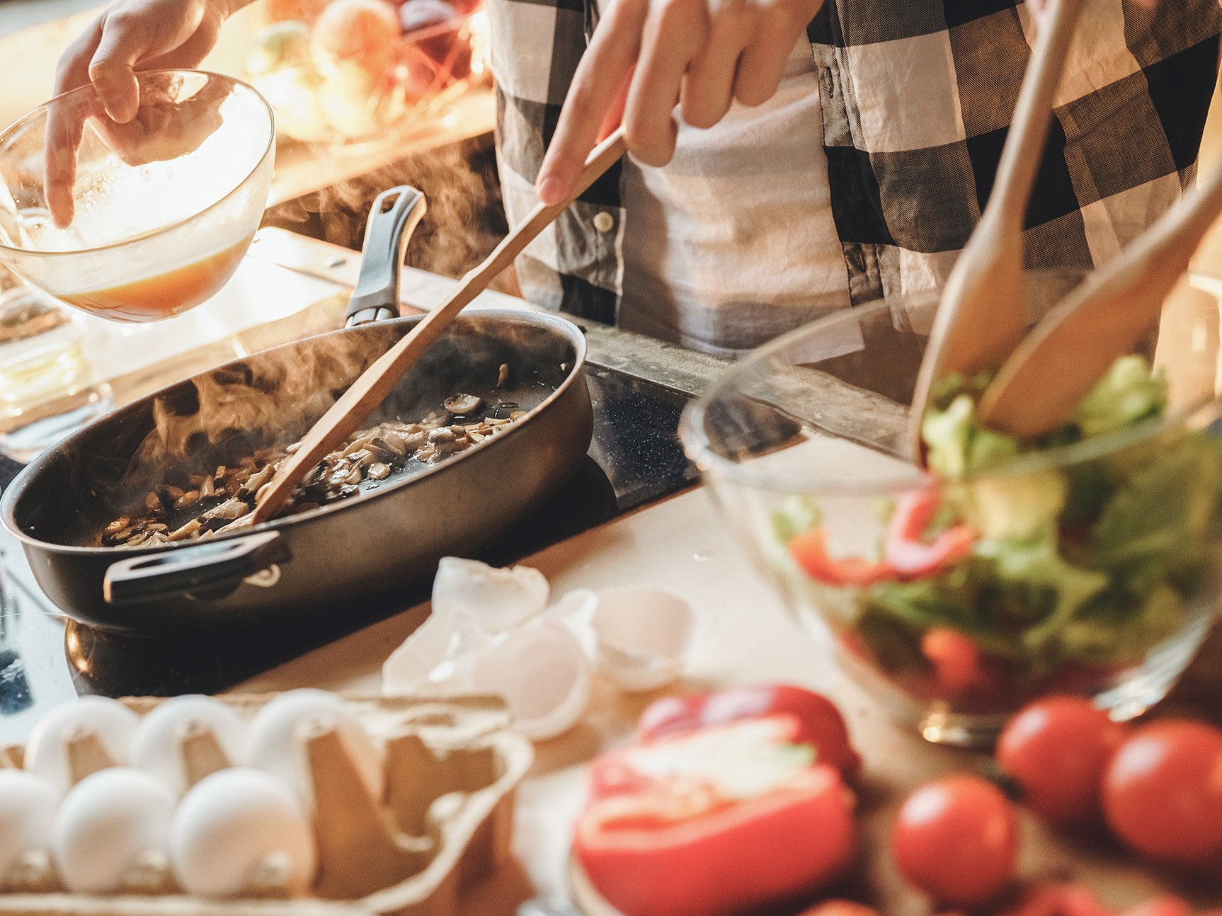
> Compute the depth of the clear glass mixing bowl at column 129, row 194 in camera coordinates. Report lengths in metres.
Around 0.993 metres.
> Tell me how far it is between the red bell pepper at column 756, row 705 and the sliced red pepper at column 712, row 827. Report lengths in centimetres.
My estimate is 6.4 centimetres.
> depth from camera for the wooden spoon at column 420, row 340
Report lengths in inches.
It's roughly 34.7 inches from the lens.
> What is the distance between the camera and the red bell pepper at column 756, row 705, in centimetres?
The camera is 65.2 centimetres from the red bell pepper at column 756, row 705.
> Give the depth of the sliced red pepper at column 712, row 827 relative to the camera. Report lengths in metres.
Somewhere near 0.600 metres.
